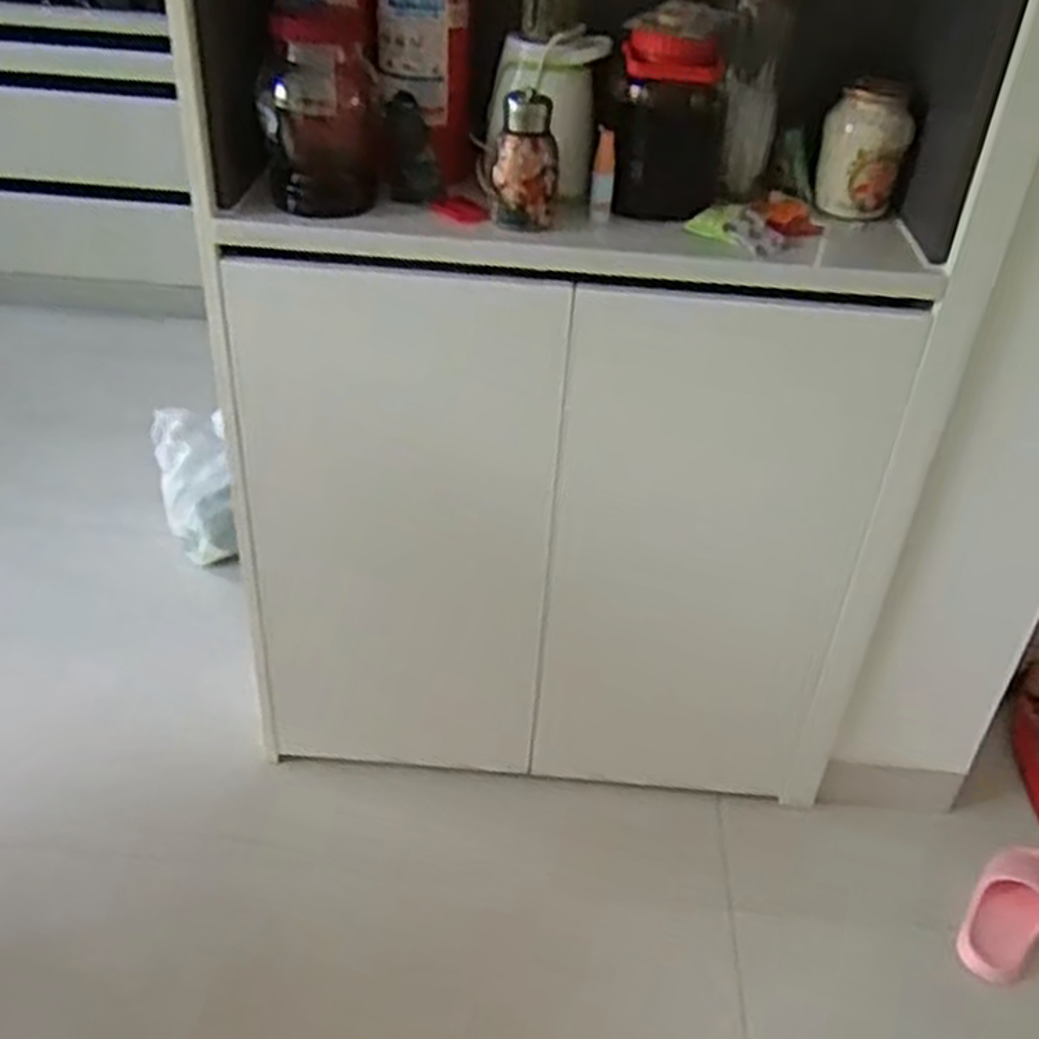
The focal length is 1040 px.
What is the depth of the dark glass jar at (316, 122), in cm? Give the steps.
Opposite edges: (308, 2), (318, 218)
Actual size ~ 24.3 cm
Size in the image = sqrt((318 - 308)**2 + (218 - 2)**2) = 216 px
Depth = focal length * actual size / size in the image = 1040 * 24.3 / 216 = 117.0 cm
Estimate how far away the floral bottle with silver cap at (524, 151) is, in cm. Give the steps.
Opposite edges: (530, 87), (523, 230)
Actual size ~ 15.6 cm
Size in the image = sqrt((530 - 523)**2 + (230 - 87)**2) = 143 px
Depth = focal length * actual size / size in the image = 1040 * 15.6 / 143 = 113.5 cm
